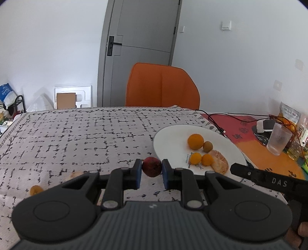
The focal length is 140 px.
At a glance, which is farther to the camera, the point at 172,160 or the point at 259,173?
the point at 172,160

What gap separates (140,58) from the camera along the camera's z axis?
152.8 centimetres

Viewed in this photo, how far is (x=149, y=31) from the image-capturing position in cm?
139.1

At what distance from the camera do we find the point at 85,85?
1466 mm

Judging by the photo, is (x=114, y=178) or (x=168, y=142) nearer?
(x=114, y=178)

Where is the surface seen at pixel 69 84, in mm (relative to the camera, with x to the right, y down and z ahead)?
(-953, -498, 1389)

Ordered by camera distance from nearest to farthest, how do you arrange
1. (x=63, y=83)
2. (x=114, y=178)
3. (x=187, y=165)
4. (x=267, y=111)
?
1. (x=114, y=178)
2. (x=187, y=165)
3. (x=267, y=111)
4. (x=63, y=83)

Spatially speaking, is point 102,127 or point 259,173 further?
point 102,127

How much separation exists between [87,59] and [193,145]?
152.8cm

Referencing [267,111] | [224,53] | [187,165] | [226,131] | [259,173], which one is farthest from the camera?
[224,53]

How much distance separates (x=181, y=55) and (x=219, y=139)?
4.736 feet

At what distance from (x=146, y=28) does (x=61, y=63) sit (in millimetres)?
1051

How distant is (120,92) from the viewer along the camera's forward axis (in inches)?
64.89

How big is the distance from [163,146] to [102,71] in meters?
1.468

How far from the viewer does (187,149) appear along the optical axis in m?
0.323

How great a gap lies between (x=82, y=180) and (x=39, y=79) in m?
1.798

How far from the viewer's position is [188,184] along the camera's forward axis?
0.260 ft

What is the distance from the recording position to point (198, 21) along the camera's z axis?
3.607 feet

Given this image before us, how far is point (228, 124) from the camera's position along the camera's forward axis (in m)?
0.551

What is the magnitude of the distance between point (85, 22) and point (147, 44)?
30.77 inches

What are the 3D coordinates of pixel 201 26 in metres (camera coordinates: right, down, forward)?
(0.475, -0.998, 1.078)

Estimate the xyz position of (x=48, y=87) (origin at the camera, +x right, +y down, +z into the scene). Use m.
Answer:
(-1.225, -0.476, 1.293)

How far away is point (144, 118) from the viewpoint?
0.435 metres
